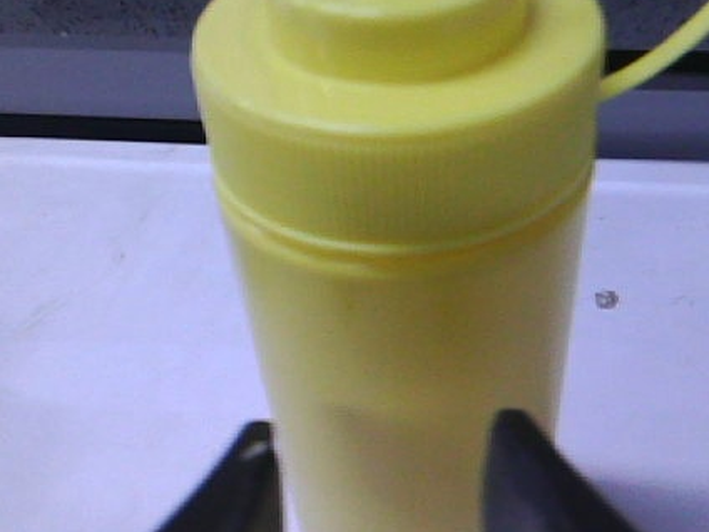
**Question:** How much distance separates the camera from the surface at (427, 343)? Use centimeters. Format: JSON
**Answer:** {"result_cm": 13.5}

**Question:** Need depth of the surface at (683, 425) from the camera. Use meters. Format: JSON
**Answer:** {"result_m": 0.260}

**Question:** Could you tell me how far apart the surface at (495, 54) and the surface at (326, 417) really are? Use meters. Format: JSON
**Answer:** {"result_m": 0.071}

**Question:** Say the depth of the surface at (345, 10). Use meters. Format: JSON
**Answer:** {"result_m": 0.105}

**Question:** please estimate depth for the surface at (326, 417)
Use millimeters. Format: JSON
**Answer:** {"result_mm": 148}

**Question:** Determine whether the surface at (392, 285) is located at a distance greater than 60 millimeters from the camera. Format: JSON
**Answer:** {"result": true}

